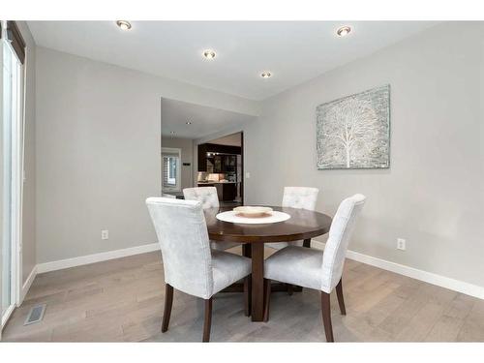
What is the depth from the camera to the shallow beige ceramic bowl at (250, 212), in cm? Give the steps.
Edges: (233, 211), (272, 211)
Real span across the line of sight ≈ 33.2 cm
Span in the image = 272 - 233 = 39 px
Focal length ≈ 220 px
Depth = focal length * real span / span in the image = 220 * 33.2 / 39 = 187.3 cm
